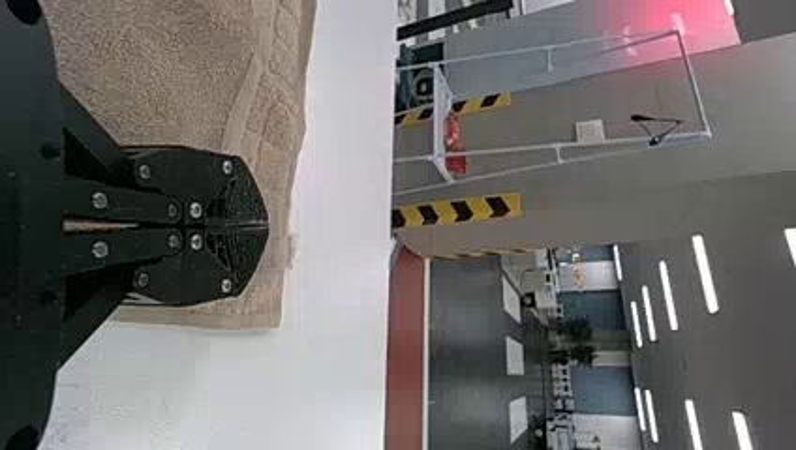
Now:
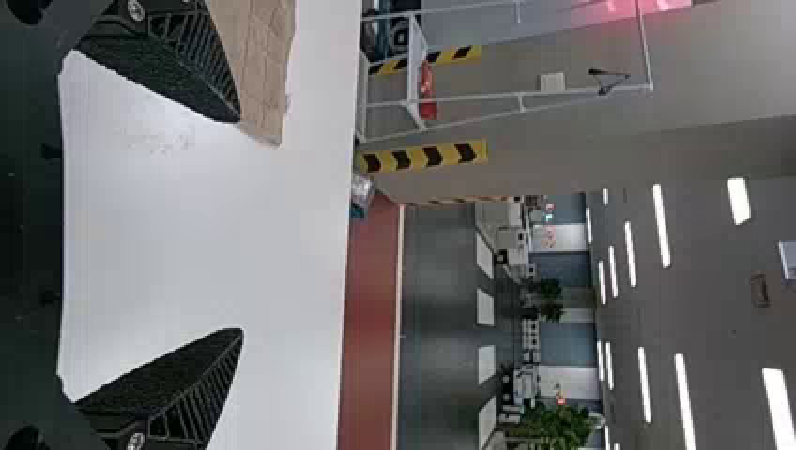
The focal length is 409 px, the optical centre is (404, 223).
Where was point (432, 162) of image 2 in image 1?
[462, 217]
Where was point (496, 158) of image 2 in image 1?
[533, 212]
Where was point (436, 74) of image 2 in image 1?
[463, 124]
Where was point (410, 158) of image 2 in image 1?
[437, 213]
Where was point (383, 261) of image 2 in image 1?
[409, 320]
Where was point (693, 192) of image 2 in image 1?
[740, 233]
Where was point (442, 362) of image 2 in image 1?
[472, 424]
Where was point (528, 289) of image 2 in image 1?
[557, 331]
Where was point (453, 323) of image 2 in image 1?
[482, 376]
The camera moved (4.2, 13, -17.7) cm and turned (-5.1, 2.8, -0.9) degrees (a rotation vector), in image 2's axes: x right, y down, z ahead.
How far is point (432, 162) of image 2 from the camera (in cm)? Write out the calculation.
Match in image 1: (462, 217)
Lens distortion: small
With the camera's turn undone = (462, 217) rotated by (5.1, -2.8, 0.9) degrees = (442, 181)
Parallax in y = 181 − 162 = 19 px
Pixels from centre = 181 − 223 = -42 px
Depth = (focal length × move down − pixels from centre × move ahead) / parallax = (409 × 13 − (-42) × (-17.7)) / 19 = (5317 − 743.4) / 19 = 4573.6 / 19 = 240.7 cm
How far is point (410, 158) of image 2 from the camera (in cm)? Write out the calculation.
Match in image 1: (437, 213)
Lens distortion: small
With the camera's turn undone = (437, 213) rotated by (5.1, -2.8, 0.9) degrees = (418, 177)
Parallax in y = 177 − 158 = 19 px
Pixels from centre = 177 − 223 = -46 px
Depth = (focal length × move down − pixels from centre × move ahead) / parallax = (409 × 13 − (-46) × (-17.7)) / 19 = (5317 − 814.2) / 19 = 4502.8 / 19 = 237.0 cm
